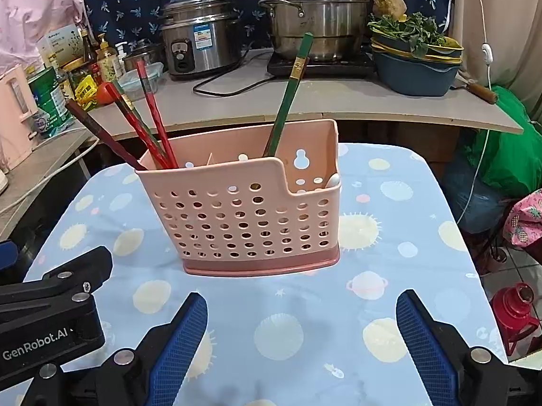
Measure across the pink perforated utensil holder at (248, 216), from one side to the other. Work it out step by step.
Actual span ≈ 15.9 cm
Edge pixels: (234, 129), (250, 276)
Span in the image = sqrt((250 - 234)^2 + (276 - 129)^2) = 148 px
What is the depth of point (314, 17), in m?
0.58
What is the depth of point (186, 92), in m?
0.71
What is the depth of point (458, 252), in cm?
33.0
